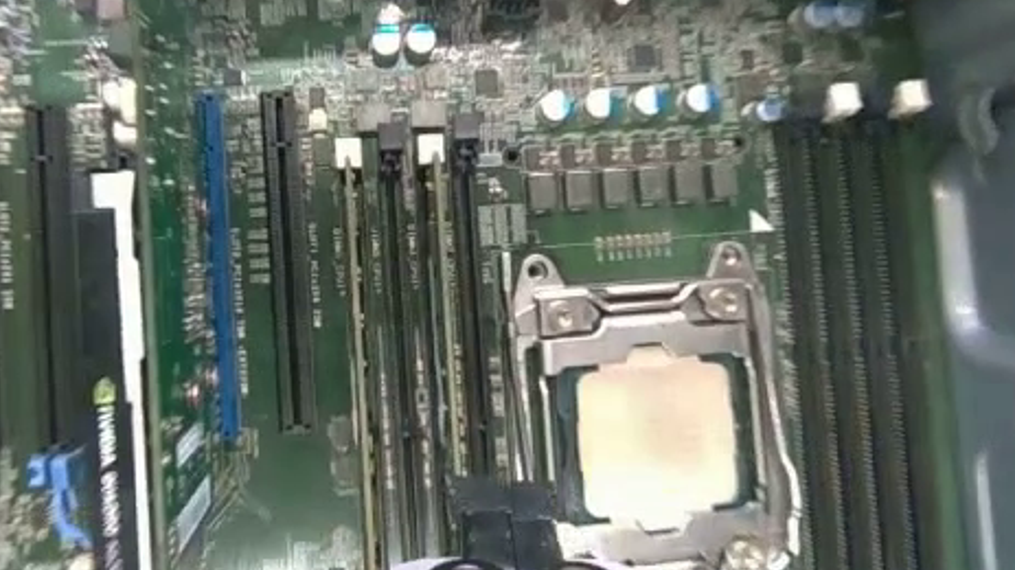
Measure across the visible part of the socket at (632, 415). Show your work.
True span ≈ 7.4 cm
Opposite edges: (518, 423), (781, 405)
Span in the image = √((781 - 518)² + (423 - 405)²) = 264 px
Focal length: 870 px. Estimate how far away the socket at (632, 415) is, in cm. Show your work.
Distance from the camera = focal length × true span / span in the image = 870 × 7.4 / 264 = 24.4 cm
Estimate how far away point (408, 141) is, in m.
0.240
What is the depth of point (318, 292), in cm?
23.6
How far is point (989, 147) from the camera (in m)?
0.233
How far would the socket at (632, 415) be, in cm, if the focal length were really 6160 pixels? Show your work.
Distance from the camera = focal length × true span / span in the image = 6160 × 7.4 / 264 = 172.7 cm
